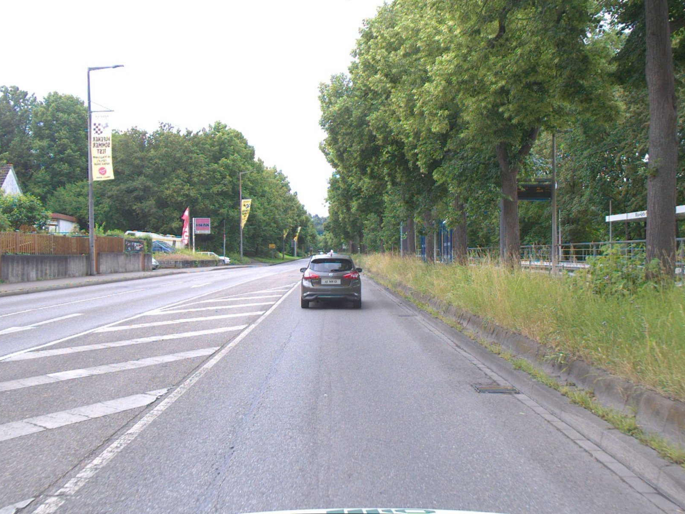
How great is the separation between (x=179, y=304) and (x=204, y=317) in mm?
4622

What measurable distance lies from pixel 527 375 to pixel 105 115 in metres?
35.2

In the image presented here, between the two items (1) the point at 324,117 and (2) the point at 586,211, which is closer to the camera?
(1) the point at 324,117

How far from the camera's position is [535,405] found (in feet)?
23.5

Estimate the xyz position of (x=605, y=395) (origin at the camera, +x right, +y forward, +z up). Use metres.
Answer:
(2.63, 6.89, -1.31)

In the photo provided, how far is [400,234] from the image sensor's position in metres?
50.9

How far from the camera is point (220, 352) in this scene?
10693 millimetres

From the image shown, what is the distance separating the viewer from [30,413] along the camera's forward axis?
258 inches

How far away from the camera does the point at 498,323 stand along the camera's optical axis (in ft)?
38.5

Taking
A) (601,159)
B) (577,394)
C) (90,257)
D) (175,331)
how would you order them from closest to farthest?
(577,394)
(175,331)
(90,257)
(601,159)

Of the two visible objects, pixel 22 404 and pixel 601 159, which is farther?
pixel 601 159

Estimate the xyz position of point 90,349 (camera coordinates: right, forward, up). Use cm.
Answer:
(-398, 1095, -140)

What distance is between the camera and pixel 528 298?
1071 centimetres

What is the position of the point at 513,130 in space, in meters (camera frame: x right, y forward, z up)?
(4.18, 16.84, 2.94)

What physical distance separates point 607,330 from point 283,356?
194 inches

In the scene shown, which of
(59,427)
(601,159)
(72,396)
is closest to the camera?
(59,427)

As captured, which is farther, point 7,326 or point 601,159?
point 601,159

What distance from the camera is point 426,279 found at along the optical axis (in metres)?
22.0

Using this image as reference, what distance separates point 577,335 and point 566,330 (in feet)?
1.42

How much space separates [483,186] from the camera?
18.7 meters

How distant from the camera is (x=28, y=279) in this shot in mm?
30847

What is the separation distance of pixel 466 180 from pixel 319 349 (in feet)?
33.8

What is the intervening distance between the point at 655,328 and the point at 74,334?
10194 millimetres
